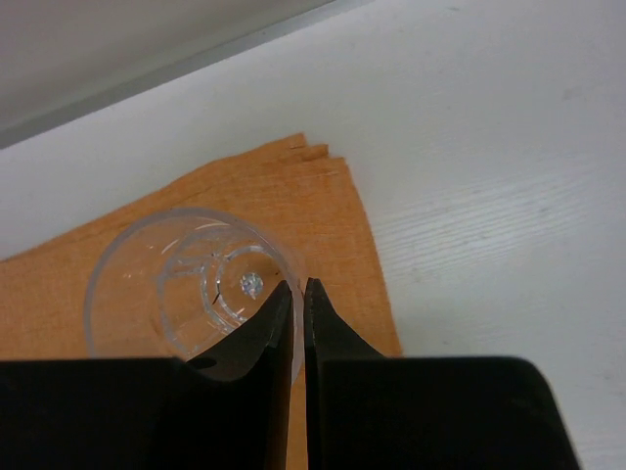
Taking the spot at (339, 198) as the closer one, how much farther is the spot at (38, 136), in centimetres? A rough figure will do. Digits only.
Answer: 11
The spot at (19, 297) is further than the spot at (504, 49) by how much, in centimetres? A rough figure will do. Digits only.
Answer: 6
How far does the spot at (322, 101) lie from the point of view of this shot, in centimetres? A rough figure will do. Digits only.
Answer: 34
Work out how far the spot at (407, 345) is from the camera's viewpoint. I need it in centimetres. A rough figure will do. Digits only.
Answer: 29
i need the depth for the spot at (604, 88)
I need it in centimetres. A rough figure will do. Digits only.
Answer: 29
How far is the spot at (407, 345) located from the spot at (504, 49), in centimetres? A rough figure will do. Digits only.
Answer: 25
